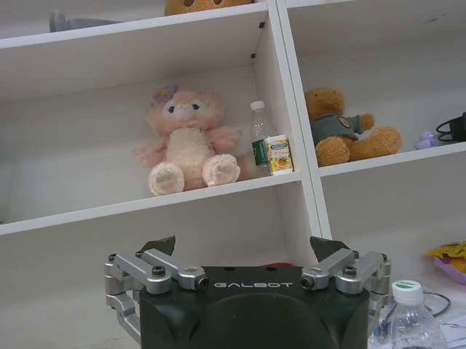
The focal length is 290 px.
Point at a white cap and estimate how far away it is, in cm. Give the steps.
Position in the image: (408, 294)
Edge pixels: (407, 281), (407, 305)
Size in pixels = 305 - 281 = 24 px
True size ≈ 3.1 cm
Depth = focal length × true size / size in pixels = 290 × 3.1 / 24 = 37.5 cm
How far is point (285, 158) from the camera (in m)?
0.583
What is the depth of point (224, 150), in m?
0.673
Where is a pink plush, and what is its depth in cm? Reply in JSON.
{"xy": [190, 158], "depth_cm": 62.9}
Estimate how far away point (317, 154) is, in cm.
58.7
